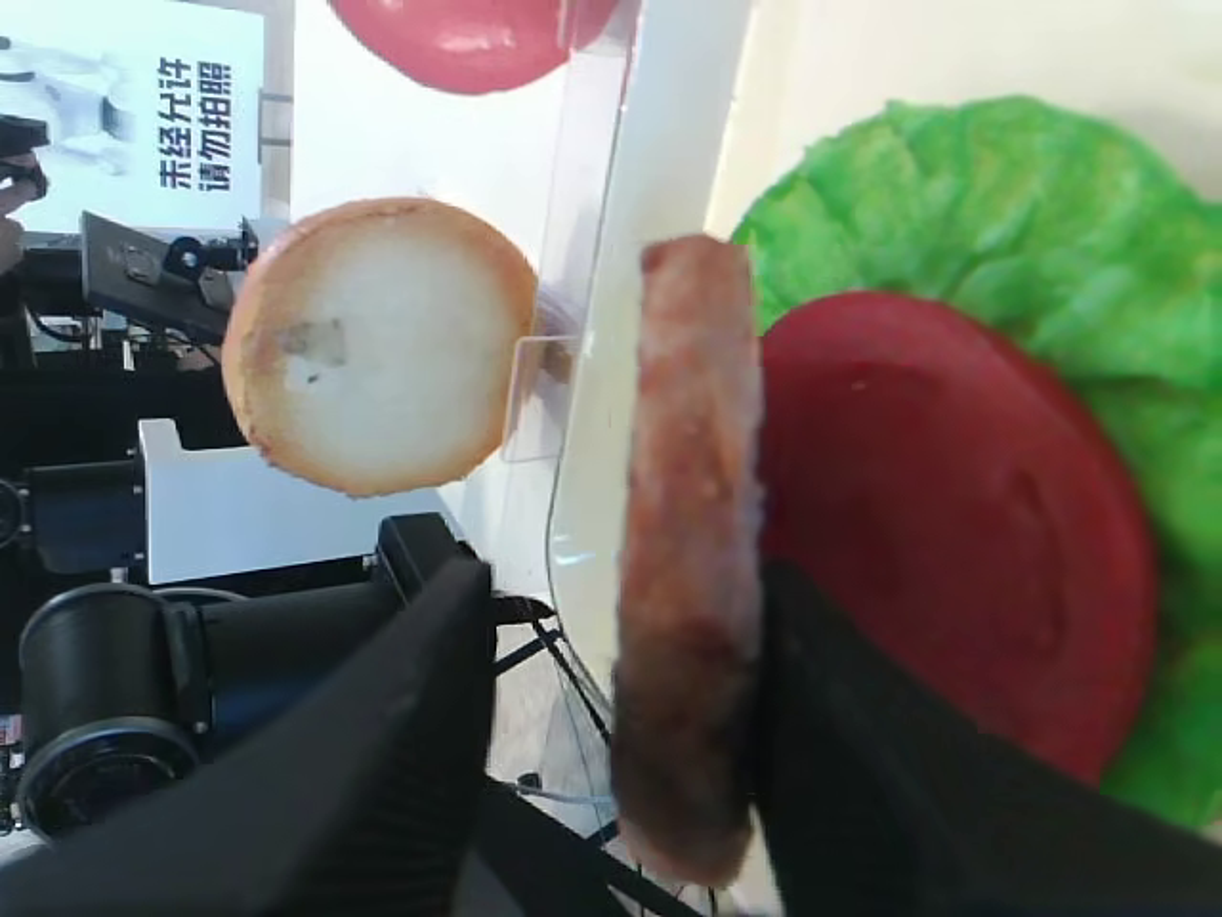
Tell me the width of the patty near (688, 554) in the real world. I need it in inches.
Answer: 0.6
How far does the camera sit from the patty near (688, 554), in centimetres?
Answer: 10.5
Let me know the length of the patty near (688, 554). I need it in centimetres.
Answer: 7.7
